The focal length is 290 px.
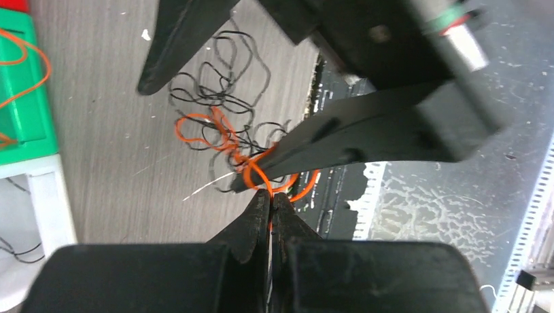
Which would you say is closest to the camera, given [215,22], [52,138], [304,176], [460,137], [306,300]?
[306,300]

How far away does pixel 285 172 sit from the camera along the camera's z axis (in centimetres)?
13.7

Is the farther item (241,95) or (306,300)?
(241,95)

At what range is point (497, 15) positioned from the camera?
42.9cm

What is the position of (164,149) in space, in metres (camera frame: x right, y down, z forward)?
(-0.126, -0.008, 0.327)

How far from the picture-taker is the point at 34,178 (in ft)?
0.84

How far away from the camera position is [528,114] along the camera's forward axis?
19.35 inches

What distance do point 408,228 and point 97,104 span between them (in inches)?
17.93

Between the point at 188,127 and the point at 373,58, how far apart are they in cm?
26.4

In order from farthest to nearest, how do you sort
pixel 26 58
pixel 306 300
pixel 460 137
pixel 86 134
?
pixel 86 134, pixel 26 58, pixel 460 137, pixel 306 300

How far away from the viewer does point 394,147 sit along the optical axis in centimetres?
9.9

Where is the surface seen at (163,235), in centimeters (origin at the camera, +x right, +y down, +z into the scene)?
(-13.5, 9.5, 34.6)

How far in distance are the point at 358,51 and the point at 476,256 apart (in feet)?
1.89

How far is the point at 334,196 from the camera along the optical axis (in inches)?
16.04

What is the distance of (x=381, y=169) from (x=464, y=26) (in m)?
0.36

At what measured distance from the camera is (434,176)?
45.5 centimetres

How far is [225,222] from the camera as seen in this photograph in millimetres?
368

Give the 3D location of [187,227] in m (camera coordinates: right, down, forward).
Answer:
(-0.109, 0.086, 0.353)

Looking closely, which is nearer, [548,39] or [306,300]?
[306,300]

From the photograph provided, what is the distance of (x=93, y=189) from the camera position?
312mm

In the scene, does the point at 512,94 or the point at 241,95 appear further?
the point at 512,94

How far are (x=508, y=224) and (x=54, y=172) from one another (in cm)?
69.4

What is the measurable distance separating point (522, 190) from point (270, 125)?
1.605ft
